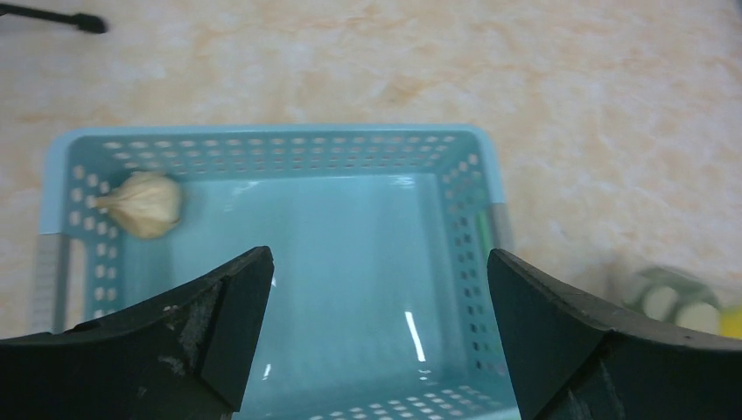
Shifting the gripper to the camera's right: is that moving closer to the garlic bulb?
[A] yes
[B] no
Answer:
[B] no
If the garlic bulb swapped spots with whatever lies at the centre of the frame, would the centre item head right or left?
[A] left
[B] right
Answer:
[A] left
